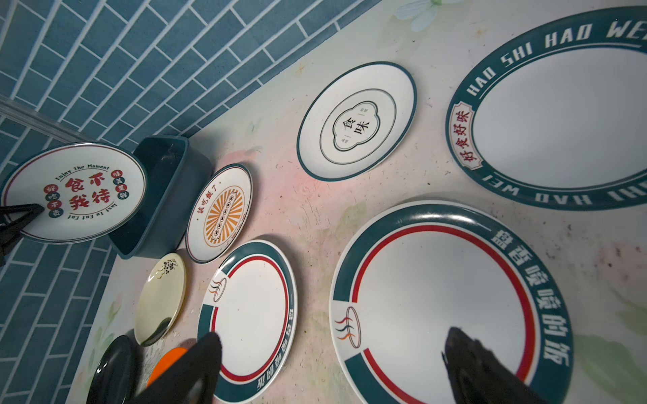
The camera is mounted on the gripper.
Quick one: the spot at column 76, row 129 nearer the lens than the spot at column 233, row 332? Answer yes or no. No.
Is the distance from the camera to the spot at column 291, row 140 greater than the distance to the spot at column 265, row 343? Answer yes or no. Yes.
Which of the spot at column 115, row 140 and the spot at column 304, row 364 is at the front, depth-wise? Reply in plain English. Between the spot at column 115, row 140 and the spot at column 304, row 364, the lens is nearest to the spot at column 304, row 364.
